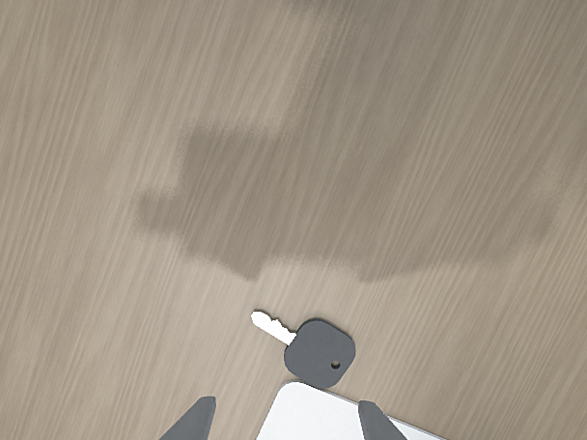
**How much distance separates the camera from the point at [223, 439] in millimetres? Roughly is fine. Answer in a sentence.**
The camera sees the point at [223, 439] at a depth of 206 millimetres.

**At what distance from the camera does the point at [288, 147] appear in millimetres? Roughly is fine. Answer in a sentence.**
The camera's distance to the point at [288, 147] comes out to 188 millimetres.

**What's the distance between the point at [513, 68] and the key at [312, 348] in millimetres? Roughly is fine. Reply in plain English.**
Straight-line distance, the point at [513, 68] to the key at [312, 348]: 139 millimetres.

**Could you tell me how far apart the point at [502, 415] and the point at [33, 387] really are in millimetres? Roughly is fine. Answer in a sentence.**
The estimated distance from the point at [33, 387] to the point at [502, 415] is 209 millimetres.

**Can you tell if the key at [312, 348] is more than 93 millimetres away from the camera?**
Yep.

**If I'm looking through this camera, how far away is the point at [128, 77] in millimetres? Roughly is fine. Answer in a sentence.**
The distance between the lens and the point at [128, 77] is 184 millimetres.

**I want to know how far the point at [545, 114] is from the camera. Report lengths in millimetres. Roughly is fine. Answer in a sentence.**
The camera's distance to the point at [545, 114] comes out to 188 millimetres.

**From the camera, how far is the point at [33, 387] in millimetres? Roughly is fine. Answer in a sentence.**
The point at [33, 387] has a depth from the camera of 201 millimetres.

